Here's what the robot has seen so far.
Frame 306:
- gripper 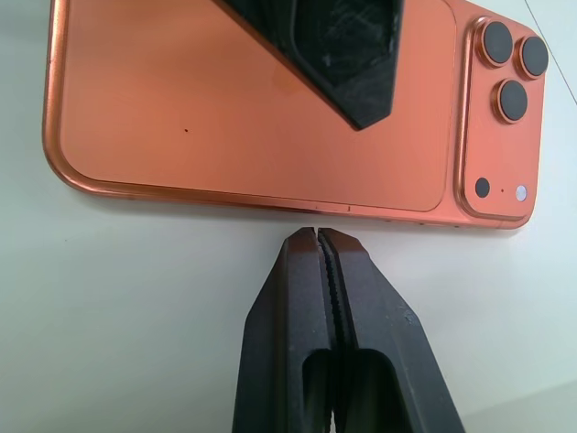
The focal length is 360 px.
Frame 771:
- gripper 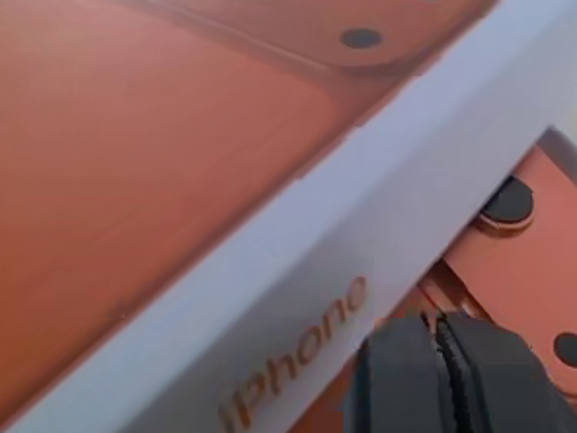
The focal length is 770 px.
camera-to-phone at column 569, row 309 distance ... 13.9 centimetres
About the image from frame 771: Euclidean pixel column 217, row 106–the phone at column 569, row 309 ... 7.4 centimetres
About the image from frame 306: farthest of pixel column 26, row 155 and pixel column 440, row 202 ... pixel column 440, row 202
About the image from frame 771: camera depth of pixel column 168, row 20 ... 14.3 centimetres
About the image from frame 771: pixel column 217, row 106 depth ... 12.2 centimetres
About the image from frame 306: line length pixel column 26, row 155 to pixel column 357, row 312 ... 8.3 centimetres
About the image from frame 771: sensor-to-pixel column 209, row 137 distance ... 11.6 centimetres
